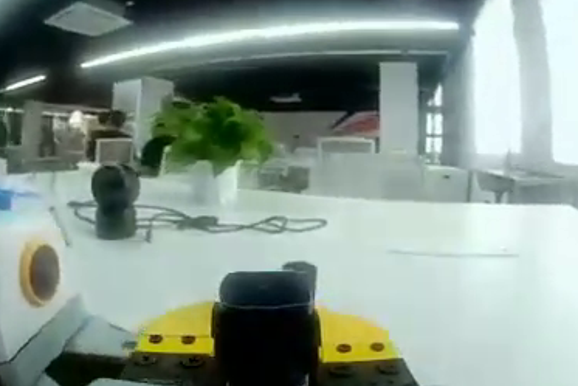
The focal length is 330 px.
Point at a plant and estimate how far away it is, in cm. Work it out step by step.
Position in the image: (222, 134)
Opposite edges: (169, 147), (261, 119)
Apparent span = sqrt((261 - 169)^2 + (147 - 119)^2) = 96 px
Actual span: about 27.0 cm
Distance from the camera = focal length * actual span / apparent span = 330 * 27.0 / 96 = 92.8 cm
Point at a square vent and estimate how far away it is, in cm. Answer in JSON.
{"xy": [95, 16], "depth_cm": 300.2}
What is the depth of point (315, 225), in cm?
70.5
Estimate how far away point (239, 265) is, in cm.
45.5
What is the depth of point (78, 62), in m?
4.318
